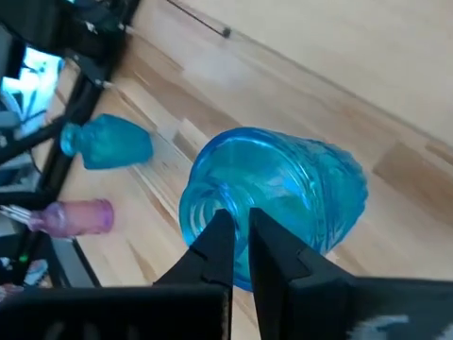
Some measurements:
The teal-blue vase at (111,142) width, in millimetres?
Just about 79 millimetres.
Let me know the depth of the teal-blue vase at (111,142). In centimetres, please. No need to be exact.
The depth is 43 centimetres.
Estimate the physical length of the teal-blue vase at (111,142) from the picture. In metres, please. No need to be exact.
Estimated 0.13 metres.
